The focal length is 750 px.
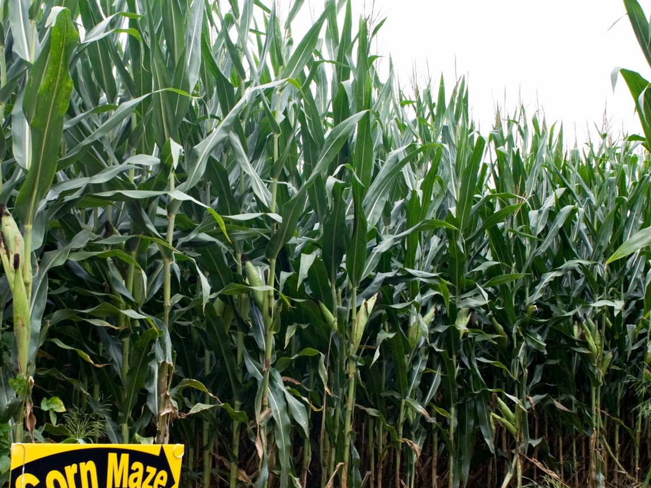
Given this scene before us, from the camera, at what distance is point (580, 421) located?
4776mm

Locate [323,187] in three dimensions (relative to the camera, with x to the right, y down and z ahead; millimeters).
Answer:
(-10, -242, 3243)

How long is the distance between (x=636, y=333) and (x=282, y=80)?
129 inches

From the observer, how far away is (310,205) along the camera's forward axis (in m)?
3.40

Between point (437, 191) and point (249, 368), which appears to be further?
point (437, 191)

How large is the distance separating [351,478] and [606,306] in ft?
7.35

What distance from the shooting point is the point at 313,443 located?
377cm

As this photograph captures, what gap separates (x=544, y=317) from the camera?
4.86m

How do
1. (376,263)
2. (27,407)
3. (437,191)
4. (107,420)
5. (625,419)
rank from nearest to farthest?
(27,407) → (107,420) → (376,263) → (437,191) → (625,419)

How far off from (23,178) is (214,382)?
1245mm

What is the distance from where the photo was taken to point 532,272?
468 cm

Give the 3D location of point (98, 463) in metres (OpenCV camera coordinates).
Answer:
(-0.68, 0.66, 2.18)

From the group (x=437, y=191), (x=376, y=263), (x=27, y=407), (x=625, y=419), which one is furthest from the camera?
(x=625, y=419)

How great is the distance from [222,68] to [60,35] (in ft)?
4.84

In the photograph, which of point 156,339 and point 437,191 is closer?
point 156,339

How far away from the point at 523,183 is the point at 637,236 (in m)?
2.78

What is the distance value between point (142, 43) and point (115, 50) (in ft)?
0.44

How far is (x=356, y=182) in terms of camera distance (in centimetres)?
310

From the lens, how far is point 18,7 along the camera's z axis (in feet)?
7.49

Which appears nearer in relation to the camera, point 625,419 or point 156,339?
point 156,339

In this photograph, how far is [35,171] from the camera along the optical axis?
2.10 meters

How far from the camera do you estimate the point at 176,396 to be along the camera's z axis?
2.84 meters

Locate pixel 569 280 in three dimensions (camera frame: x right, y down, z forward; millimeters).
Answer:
(1562, 242, 4878)
